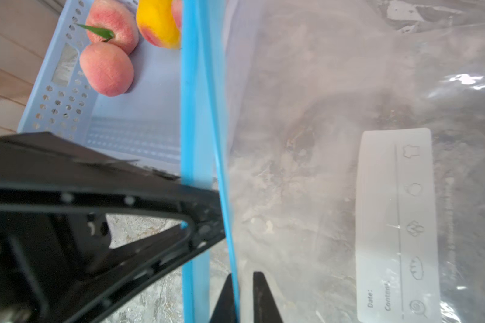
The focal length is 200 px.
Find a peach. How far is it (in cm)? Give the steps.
Position in the image: (105, 63)
Endpoints: (87, 78), (128, 57)
Size in the image = sqrt((128 - 87)**2 + (78 - 57)**2) = 46 px
Physical size ~ 6.7 cm
Distance from the camera = focal length * physical size / size in the image = 200 * 6.7 / 46 = 29.1 cm
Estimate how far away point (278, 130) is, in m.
0.232
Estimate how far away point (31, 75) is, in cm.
51.7
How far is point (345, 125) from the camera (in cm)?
20.4
